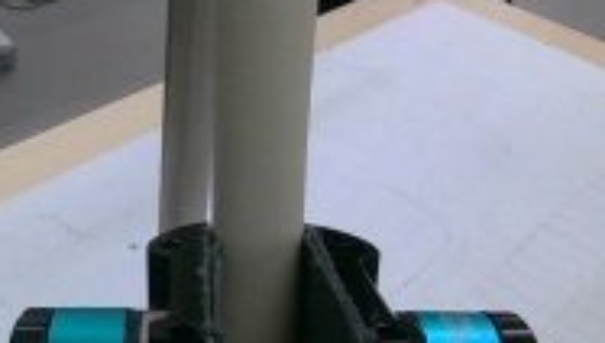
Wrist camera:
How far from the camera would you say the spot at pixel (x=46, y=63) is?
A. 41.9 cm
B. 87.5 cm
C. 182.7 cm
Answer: C. 182.7 cm
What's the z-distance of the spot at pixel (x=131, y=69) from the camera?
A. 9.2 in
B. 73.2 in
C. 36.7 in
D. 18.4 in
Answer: B. 73.2 in
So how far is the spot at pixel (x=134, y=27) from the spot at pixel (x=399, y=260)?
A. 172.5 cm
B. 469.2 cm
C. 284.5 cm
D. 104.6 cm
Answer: A. 172.5 cm
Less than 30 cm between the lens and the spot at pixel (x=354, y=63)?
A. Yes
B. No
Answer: B. No
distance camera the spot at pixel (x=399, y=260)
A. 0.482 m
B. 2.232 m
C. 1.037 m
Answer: A. 0.482 m
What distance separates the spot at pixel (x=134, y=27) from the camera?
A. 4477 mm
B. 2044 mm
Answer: B. 2044 mm
